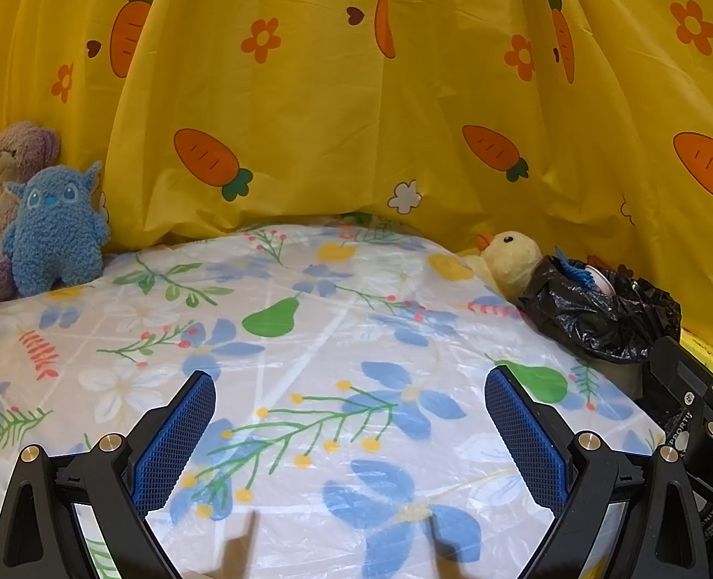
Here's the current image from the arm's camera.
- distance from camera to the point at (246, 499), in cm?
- 17.5 centimeters.
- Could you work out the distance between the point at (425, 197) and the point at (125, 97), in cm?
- 53.9 centimeters.
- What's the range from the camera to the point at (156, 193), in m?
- 0.454 meters.
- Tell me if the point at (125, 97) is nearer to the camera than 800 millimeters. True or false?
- True.
